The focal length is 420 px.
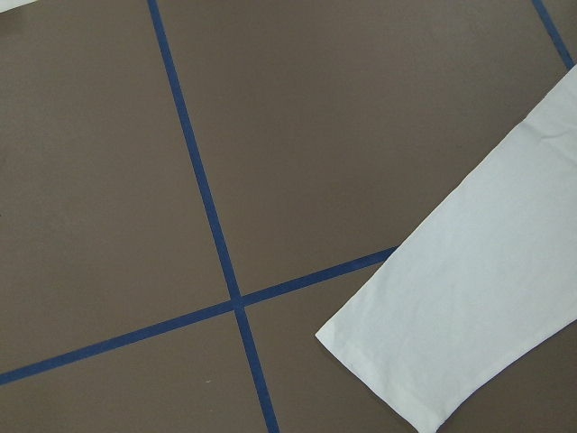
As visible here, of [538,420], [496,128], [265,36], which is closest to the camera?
[538,420]

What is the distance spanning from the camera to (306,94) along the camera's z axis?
43.6 centimetres

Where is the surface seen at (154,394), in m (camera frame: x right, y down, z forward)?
(-0.122, 0.160, 0.382)

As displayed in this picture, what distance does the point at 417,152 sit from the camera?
418mm

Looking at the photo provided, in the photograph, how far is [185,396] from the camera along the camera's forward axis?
14.97 inches

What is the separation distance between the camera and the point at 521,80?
42.9 centimetres

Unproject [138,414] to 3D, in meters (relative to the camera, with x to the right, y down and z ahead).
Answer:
(-0.136, 0.177, 0.379)

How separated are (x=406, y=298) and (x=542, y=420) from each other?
0.154m

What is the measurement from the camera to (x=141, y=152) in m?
0.430

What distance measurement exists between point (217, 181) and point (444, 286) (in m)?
0.240

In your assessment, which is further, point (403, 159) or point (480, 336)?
point (403, 159)

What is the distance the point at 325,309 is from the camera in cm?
39.1

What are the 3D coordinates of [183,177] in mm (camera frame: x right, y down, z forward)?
(-106, -42, 423)

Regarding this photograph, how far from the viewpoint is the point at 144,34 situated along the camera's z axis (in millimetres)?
459

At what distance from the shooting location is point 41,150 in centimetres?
43.5

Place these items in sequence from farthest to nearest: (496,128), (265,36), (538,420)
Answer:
(265,36) → (496,128) → (538,420)

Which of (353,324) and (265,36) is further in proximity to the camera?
(265,36)

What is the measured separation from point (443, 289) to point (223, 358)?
0.213m

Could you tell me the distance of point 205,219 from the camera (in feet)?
1.355

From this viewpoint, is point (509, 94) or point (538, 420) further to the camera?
point (509, 94)

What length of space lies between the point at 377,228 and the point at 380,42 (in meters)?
0.201

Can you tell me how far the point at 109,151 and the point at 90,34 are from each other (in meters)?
0.141

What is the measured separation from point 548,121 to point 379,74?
0.574 ft
